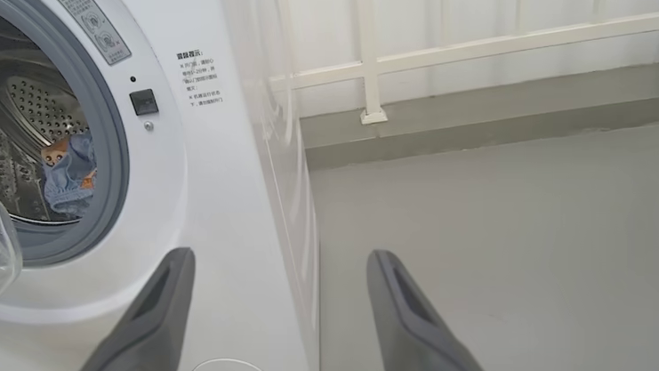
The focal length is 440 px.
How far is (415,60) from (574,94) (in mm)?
400

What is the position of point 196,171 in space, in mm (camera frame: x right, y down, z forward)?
(-121, -13, 382)

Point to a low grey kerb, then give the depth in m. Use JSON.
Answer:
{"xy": [544, 106], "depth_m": 1.108}

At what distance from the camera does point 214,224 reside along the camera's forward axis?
1.346 feet

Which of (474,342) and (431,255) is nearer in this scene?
(474,342)

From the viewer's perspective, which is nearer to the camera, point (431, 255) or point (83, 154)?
point (83, 154)

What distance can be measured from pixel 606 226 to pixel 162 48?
810 millimetres

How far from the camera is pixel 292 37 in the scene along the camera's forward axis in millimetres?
1076

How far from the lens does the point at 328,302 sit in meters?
0.732

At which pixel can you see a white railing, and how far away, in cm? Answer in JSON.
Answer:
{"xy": [501, 40], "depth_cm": 108.4}

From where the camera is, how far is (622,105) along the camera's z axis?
1076mm

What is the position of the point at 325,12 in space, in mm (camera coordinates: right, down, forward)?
(-11, -420, 1060)

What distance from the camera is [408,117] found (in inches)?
45.40

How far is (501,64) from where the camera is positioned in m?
1.205

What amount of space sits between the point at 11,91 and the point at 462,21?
978 mm

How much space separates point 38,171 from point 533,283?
2.462ft

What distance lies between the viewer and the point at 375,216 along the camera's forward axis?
934 millimetres

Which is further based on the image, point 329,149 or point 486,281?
point 329,149

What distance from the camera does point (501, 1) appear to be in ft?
3.525
